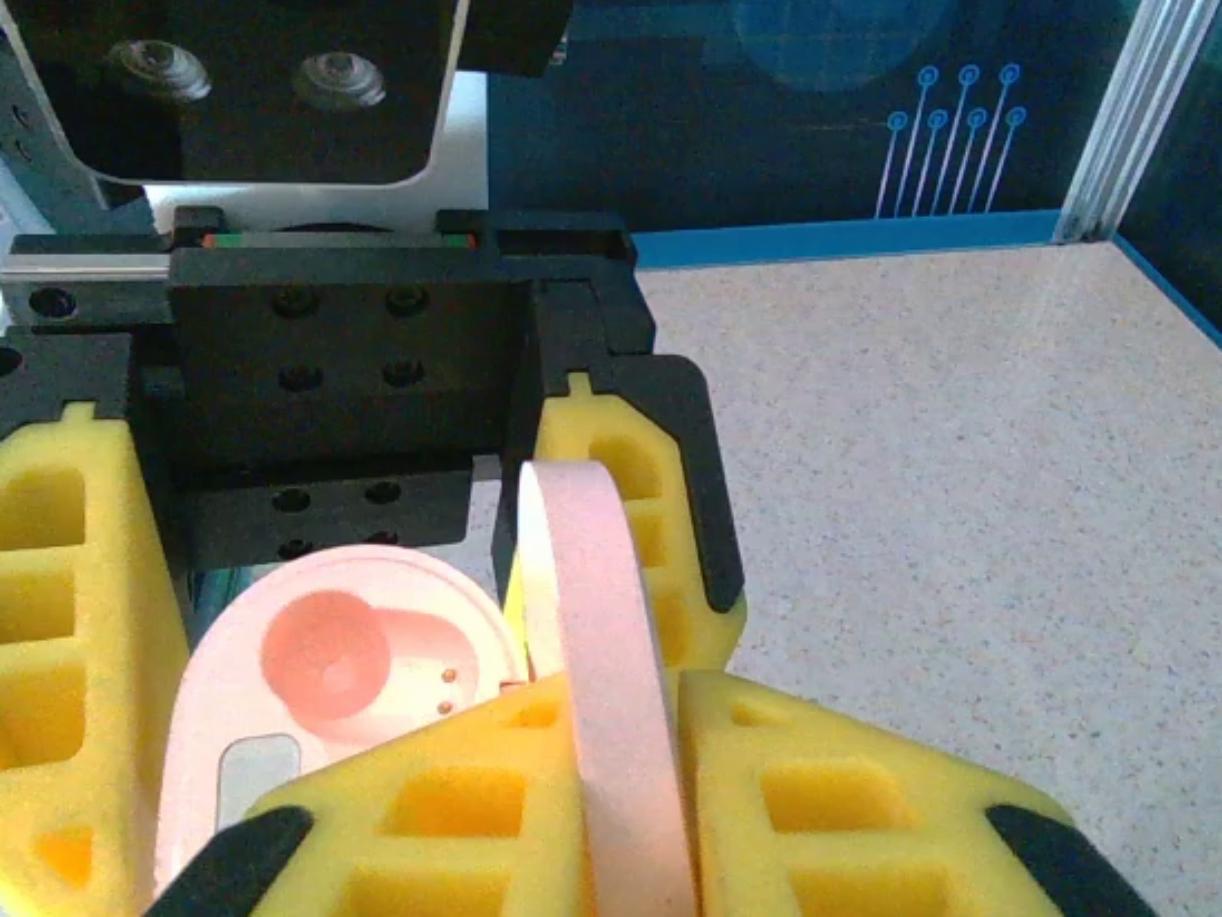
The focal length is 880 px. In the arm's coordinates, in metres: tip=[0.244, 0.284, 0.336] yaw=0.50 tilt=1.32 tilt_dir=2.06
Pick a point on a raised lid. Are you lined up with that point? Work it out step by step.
Raised lid: at (594, 672)
Going straight down, the gripper lands at: (642, 714)
Offset right in the image ≈ -0.006 m
Offset up in the image ≈ -0.008 m, after correcting for the viewing angle (in raw pixels, the point is above the landing spot)
Image right, in the arm's axes = (cos(yaw), sin(yaw)) = (cos(0.50), sin(0.50)) = (0.878, 0.479)
Image up, in the arm's axes = (-sin(yaw), cos(yaw)) = (-0.479, 0.878)
Move = offset right × image right + offset up × image up = -0.006 × (0.878, 0.479) + (-0.008) × (-0.479, 0.878) = (-0.001, -0.010) m
Target = tip + move = (0.244, 0.284) + (-0.001, -0.010) = (0.243, 0.274) m
Distance to move = √((-0.001)² + (-0.010)²) = 0.010 m
Lined up (within 0.02 m)? 0.010 < 0.02, so yes
